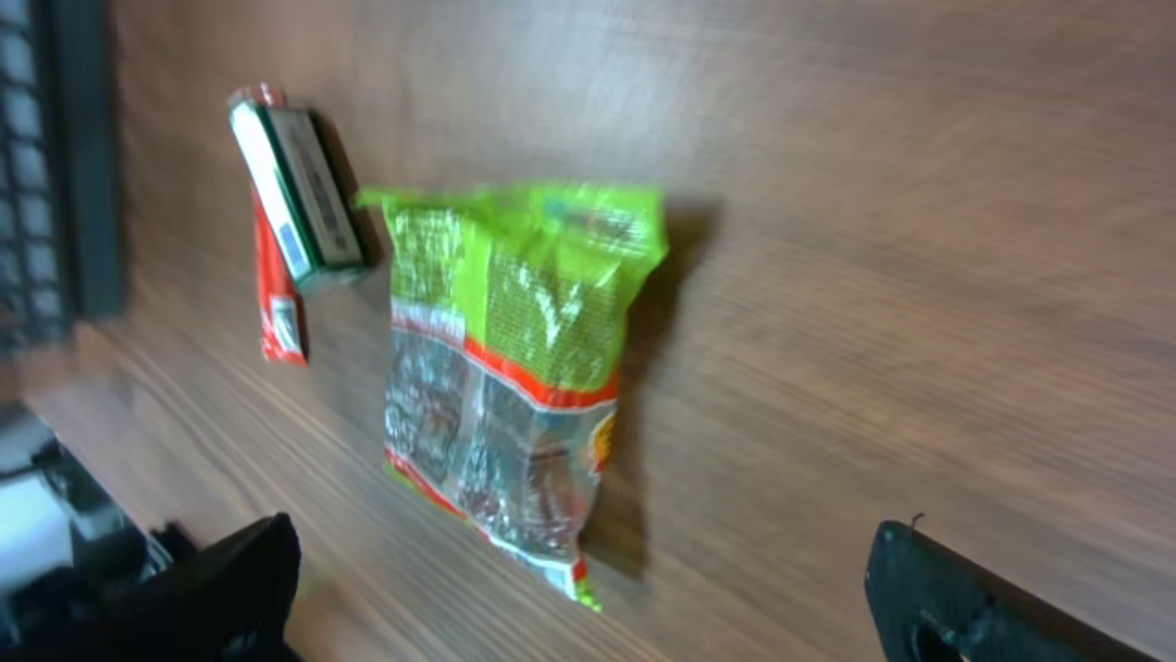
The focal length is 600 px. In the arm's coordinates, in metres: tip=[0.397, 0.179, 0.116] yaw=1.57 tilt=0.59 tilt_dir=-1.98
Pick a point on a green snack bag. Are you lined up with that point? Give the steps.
Green snack bag: pixel (524, 263)
Going straight down, the gripper lands at: (782, 367)
Error right in the image ≈ -0.089 m
Error up in the image ≈ 0.032 m
Image right, in the arm's axes = (cos(yaw), sin(yaw)) = (cos(1.57), sin(1.57)) = (0.001, 1.000)
Image up, in the arm's axes = (-sin(yaw), cos(yaw)) = (-1.000, 0.001)
Move = error right · image right + error up · image up = -0.089 · (0.001, 1.000) + 0.032 · (-1.000, 0.001) = (-0.032, -0.089) m
New position = tip + move = (0.397, 0.179) + (-0.032, -0.089) = (0.365, 0.090) m
Length of the move = √((-0.032)² + (-0.089)²) = 0.095 m
Lined up (within 0.02 m)? 0.095 ≥ 0.02, so no
